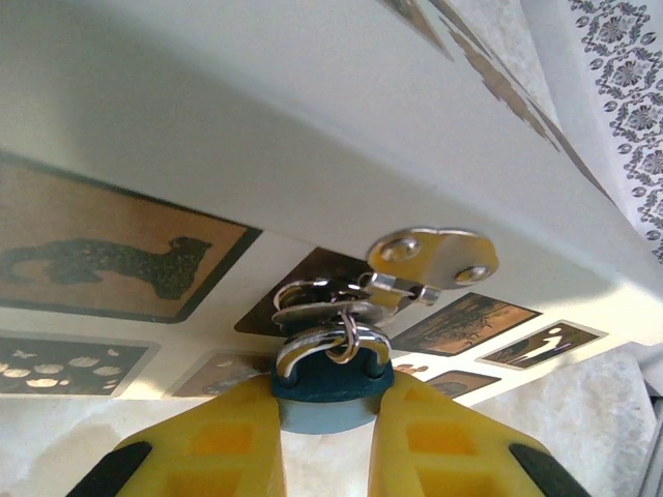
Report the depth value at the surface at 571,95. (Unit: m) 0.562 m
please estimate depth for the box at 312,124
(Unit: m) 0.041 m
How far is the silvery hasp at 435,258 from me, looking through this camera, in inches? 2.5 in
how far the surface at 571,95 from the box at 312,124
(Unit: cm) 65.8 cm
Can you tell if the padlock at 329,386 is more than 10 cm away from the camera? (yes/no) No
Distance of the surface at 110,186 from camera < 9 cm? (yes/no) Yes
